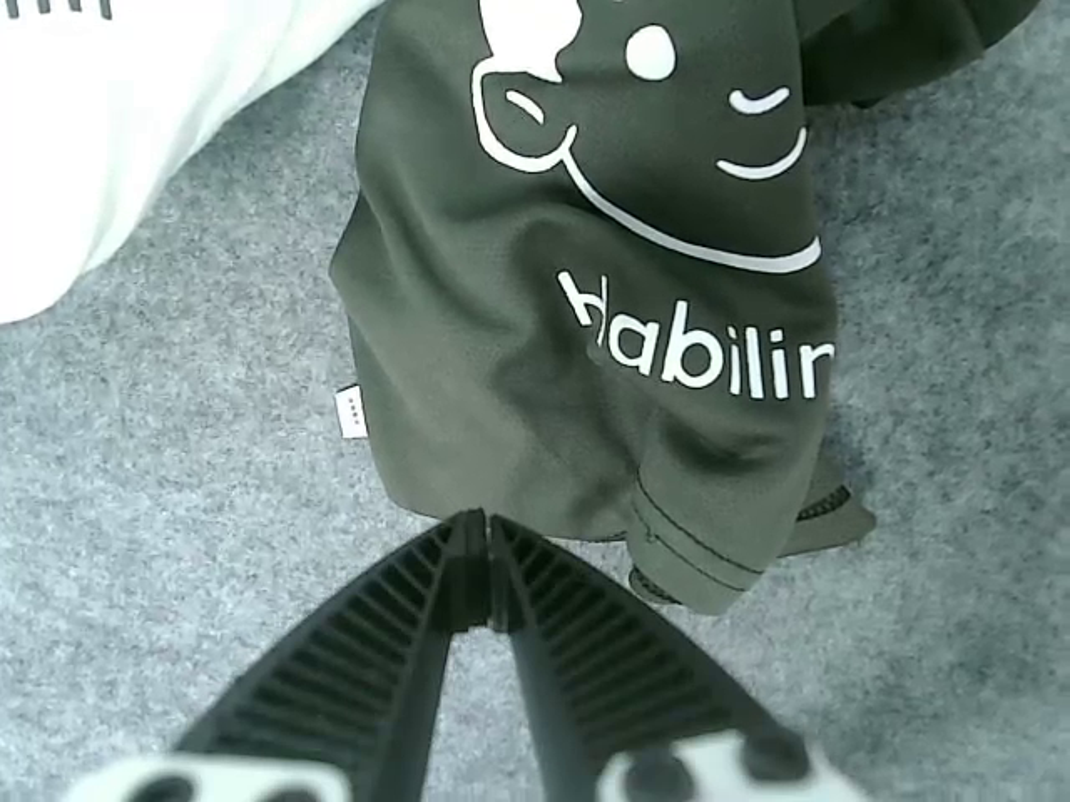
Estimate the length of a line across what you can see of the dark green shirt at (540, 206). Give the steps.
Real size ≈ 10.4 cm
Opposite edges: (354, 149), (833, 297)
Size in pixels = √((833 - 354)² + (297 - 149)²) = 501 px
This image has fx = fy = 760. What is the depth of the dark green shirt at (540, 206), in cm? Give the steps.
Distance from the camera = focal length · real size / size in pixels = 760 · 10.4 / 501 = 15.8 cm
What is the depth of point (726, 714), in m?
0.086
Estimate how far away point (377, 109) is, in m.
0.158
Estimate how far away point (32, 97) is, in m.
0.126
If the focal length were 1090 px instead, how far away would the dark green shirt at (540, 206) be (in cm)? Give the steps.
Distance from the camera = focal length · real size / size in pixels = 1090 · 10.4 / 501 = 22.6 cm
